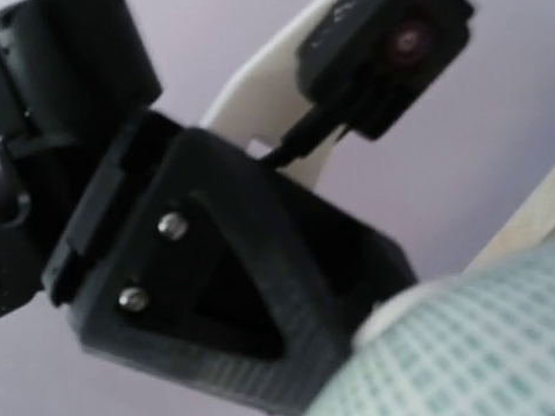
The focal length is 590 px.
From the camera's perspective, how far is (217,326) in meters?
0.151

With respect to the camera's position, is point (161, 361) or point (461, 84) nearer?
point (161, 361)

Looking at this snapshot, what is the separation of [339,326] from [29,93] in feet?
0.519

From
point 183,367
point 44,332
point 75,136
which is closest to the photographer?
point 183,367

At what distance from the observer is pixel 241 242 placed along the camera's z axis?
131 mm

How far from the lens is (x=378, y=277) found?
0.604 feet

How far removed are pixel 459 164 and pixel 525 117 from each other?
7.7 cm

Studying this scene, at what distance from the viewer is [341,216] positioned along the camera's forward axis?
192mm

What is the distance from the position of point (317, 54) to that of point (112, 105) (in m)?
0.087

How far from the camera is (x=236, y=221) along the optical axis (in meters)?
0.134

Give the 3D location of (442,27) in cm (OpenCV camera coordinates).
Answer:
(4.9, -5.3, 16.9)

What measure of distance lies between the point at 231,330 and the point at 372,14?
0.094 metres

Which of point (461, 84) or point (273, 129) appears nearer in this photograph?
point (273, 129)

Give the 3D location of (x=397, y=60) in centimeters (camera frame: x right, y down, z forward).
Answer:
(3.5, -4.4, 17.1)

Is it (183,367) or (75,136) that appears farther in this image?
(75,136)

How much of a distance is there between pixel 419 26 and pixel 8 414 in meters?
0.710

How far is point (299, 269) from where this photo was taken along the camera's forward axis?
12.3 centimetres

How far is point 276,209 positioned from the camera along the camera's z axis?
142 millimetres

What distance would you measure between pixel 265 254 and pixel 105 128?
0.117 meters

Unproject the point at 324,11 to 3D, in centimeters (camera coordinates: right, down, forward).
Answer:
(1.5, -6.0, 17.6)

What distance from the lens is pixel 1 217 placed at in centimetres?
24.8

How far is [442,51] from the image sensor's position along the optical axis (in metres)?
0.174

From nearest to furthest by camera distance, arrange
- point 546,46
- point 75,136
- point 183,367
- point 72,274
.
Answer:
point 183,367 < point 72,274 < point 75,136 < point 546,46
